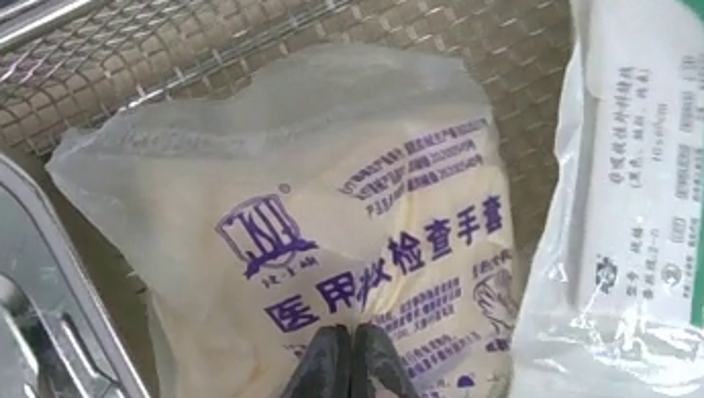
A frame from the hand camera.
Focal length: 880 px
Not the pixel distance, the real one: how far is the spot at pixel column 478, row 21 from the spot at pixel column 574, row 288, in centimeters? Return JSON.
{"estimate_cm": 7}
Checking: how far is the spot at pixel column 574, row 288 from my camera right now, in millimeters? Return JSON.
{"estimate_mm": 192}
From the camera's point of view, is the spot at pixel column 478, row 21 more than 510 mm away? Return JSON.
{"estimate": false}
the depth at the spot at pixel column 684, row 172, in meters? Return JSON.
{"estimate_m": 0.20}
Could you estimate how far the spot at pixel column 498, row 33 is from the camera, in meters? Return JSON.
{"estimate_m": 0.22}
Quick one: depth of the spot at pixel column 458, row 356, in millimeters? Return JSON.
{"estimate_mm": 172}
